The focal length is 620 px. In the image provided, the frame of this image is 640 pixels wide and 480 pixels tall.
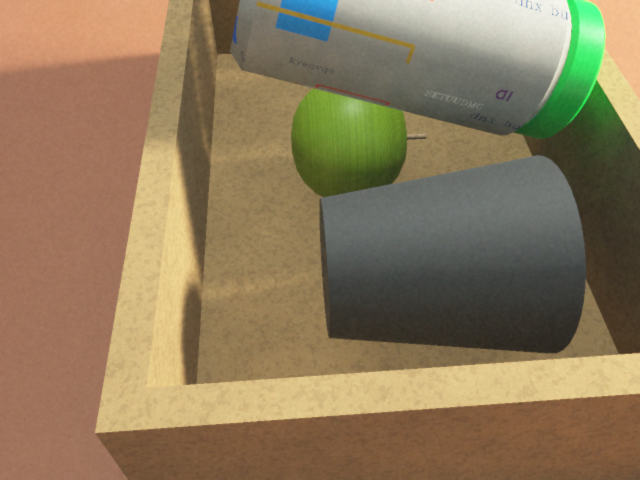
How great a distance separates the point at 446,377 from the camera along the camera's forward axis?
0.566ft

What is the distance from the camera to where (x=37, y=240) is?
306 millimetres

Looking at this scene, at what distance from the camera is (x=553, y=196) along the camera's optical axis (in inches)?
8.34

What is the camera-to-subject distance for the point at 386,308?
21.5 cm

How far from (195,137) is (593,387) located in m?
0.20

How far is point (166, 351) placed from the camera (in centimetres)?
20.0

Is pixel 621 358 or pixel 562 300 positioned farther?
pixel 562 300

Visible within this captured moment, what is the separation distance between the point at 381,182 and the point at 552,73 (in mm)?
87

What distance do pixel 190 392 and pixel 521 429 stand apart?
0.10 meters

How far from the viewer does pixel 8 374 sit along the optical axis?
25.8cm

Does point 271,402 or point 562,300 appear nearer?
point 271,402

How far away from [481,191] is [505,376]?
0.07 meters

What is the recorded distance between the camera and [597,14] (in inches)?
9.71

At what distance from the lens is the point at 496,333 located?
8.63 inches

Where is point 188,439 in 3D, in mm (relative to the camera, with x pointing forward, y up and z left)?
(171, -55, 36)

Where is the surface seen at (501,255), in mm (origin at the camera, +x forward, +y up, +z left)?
(208, -5, -61)

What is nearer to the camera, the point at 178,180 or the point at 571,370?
the point at 571,370
